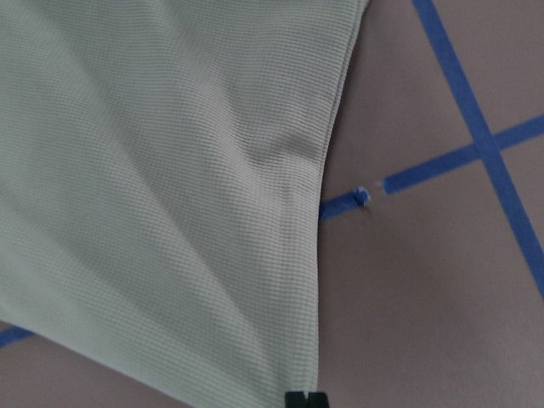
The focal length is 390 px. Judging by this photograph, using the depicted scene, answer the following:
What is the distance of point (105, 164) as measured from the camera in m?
0.23

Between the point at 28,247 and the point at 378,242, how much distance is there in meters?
0.20

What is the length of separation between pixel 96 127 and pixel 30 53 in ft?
0.22

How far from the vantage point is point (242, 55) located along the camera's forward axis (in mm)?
228

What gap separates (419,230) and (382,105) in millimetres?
73

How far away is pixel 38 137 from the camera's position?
23.9 cm

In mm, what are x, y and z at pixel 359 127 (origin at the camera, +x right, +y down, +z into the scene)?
(49, -43, 224)

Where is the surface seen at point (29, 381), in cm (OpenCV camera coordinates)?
(-15.1, 11.0, 24.1)

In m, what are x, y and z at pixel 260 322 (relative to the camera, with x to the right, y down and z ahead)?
(-0.006, 0.057, 0.186)

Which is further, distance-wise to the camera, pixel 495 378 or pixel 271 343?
pixel 495 378

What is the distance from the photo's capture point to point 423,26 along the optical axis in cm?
22.1

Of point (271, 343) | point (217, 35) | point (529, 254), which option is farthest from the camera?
point (217, 35)

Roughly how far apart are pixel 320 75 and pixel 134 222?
0.432 ft

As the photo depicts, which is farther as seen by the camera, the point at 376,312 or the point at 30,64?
the point at 30,64

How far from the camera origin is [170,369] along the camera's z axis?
194 mm

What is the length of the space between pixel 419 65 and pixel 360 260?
115 mm

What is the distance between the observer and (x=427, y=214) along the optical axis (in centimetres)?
21.8

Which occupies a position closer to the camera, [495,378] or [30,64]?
[495,378]

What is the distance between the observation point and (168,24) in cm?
23.5

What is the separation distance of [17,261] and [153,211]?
8.8 centimetres

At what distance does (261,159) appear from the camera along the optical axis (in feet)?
0.72

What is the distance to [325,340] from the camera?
223 mm

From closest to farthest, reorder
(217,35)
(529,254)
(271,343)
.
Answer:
(271,343), (529,254), (217,35)
